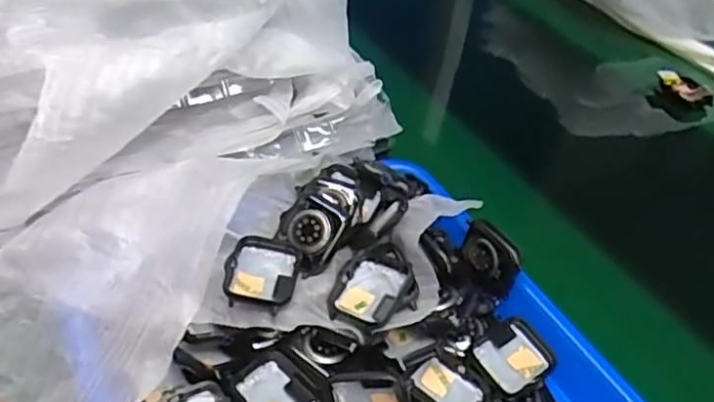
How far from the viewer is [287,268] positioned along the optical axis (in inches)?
14.07

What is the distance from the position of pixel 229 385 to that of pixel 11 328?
0.120 metres

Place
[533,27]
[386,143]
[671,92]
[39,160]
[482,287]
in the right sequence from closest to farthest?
[39,160]
[482,287]
[386,143]
[671,92]
[533,27]

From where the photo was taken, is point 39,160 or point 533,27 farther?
point 533,27

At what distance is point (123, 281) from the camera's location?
34.2 cm

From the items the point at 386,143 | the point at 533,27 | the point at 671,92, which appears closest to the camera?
the point at 386,143

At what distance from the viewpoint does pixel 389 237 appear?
0.380 metres

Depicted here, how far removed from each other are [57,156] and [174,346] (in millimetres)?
114

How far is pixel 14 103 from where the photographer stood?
0.337 meters

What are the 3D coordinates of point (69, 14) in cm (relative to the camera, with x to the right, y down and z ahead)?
(-16.6, -10.8, 37.0)

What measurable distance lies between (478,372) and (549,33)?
0.668 meters

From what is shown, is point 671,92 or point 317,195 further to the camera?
point 671,92

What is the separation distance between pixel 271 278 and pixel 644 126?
0.635 metres

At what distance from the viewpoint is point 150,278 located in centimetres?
33.2

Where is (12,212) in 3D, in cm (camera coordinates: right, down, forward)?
(-18.5, 0.6, 34.2)

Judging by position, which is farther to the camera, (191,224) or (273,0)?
(273,0)

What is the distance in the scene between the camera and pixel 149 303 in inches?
12.85

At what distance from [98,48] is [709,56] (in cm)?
59.9

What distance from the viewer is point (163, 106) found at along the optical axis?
1.170 ft

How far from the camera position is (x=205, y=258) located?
327 mm

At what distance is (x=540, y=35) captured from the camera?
897 mm

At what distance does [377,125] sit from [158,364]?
0.220 metres

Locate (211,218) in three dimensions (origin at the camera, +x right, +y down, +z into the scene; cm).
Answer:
(-7.6, 0.9, 33.3)
